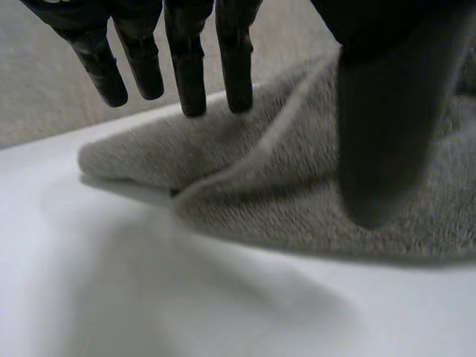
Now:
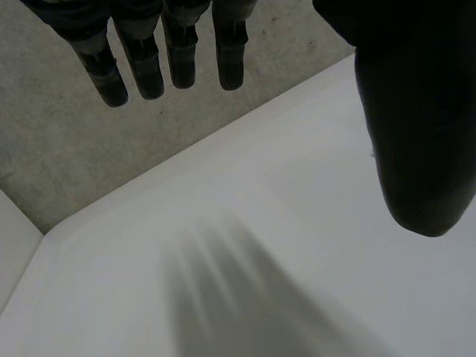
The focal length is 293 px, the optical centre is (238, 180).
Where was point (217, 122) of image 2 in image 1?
[30, 131]
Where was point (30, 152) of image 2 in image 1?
out of view
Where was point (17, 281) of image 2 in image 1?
out of view
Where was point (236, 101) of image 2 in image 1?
[67, 109]
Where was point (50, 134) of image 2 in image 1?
out of view
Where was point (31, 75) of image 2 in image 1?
out of view
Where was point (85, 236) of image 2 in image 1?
out of view
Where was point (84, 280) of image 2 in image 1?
out of view
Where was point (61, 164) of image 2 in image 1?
out of view
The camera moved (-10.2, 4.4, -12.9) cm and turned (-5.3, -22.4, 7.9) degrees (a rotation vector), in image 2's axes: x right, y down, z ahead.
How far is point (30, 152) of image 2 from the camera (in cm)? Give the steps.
Same point in image 1: out of view, so can't triangulate
Estimated depth ≈ 59.4 cm
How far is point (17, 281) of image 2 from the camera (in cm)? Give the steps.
Same point in image 1: out of view, so can't triangulate
Estimated depth ≈ 46.1 cm
